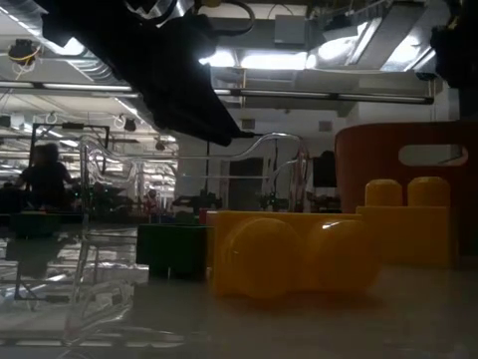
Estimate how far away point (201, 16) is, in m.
0.352
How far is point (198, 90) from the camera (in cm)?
33.3
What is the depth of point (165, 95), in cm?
35.2
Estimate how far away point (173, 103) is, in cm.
30.8
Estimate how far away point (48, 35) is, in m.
0.323
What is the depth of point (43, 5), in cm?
34.2
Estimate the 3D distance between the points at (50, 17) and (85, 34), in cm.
3.7
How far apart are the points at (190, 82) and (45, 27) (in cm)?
15.8
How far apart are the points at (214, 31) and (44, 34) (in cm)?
16.8
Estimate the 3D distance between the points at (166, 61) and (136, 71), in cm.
8.0
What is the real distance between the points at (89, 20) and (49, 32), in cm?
4.5
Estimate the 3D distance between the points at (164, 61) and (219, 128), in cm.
9.2
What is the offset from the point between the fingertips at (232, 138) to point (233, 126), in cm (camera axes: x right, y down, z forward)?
0.4, -1.0, -2.5
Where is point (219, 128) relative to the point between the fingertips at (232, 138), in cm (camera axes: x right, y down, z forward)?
-1.0, -0.6, -3.3
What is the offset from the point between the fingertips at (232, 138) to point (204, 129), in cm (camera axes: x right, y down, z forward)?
-3.5, -1.2, 1.4
